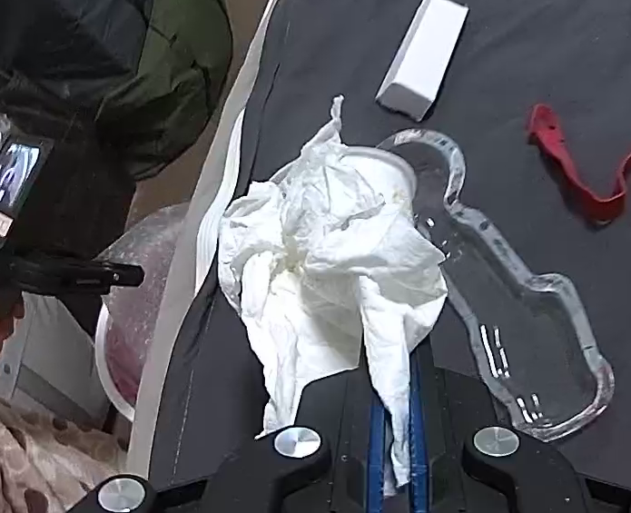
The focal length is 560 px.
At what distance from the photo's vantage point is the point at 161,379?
0.785 ft

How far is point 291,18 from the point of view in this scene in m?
0.370

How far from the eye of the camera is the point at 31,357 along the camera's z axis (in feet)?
1.991

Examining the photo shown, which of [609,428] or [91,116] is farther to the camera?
[91,116]

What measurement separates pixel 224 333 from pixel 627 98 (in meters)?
0.261

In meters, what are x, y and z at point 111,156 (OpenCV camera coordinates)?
(-0.408, -0.188, 1.045)

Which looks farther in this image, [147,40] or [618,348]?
[147,40]

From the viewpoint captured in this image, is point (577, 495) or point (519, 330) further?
point (519, 330)

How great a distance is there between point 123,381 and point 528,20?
50.4cm

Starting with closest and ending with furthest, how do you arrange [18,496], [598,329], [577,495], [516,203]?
[577,495] → [598,329] → [516,203] → [18,496]

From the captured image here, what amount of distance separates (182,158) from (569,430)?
106.3cm

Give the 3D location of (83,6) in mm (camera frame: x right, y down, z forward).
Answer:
(-424, -424, 859)

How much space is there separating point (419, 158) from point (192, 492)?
9.71 inches

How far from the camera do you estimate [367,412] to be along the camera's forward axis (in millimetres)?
85

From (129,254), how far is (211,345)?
29.3cm

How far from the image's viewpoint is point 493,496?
2.65 inches

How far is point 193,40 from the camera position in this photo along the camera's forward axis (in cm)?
108.8

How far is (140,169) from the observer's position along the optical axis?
44.29 inches

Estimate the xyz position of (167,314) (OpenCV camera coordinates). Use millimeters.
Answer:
(-71, 28, 259)

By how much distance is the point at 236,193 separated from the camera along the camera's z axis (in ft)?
0.949

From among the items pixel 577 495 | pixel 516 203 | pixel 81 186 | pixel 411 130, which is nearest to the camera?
pixel 577 495

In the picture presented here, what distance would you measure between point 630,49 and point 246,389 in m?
0.314

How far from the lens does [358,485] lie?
7.1cm
